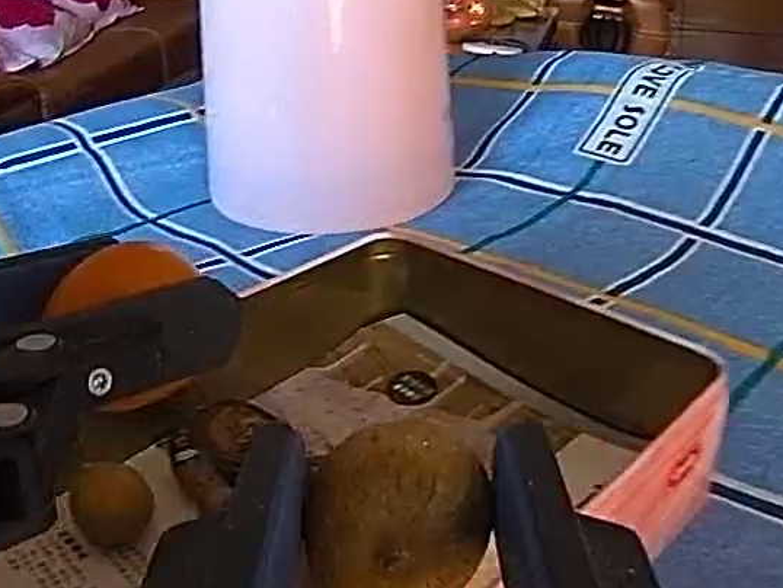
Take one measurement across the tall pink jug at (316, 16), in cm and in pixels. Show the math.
True size ≈ 12.2 cm
Edge pixels: (202, 23), (441, 9)
Size in pixels = √((441 − 202)² + (23 − 9)²) = 239 px
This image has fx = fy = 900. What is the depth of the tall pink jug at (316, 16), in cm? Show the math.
Distance from the camera = focal length × true size / size in pixels = 900 × 12.2 / 239 = 45.9 cm
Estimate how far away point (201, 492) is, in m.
0.258
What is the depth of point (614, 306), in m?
0.367
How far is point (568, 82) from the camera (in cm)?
53.5
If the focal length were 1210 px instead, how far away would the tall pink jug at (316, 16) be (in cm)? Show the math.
Distance from the camera = focal length × true size / size in pixels = 1210 × 12.2 / 239 = 61.8 cm
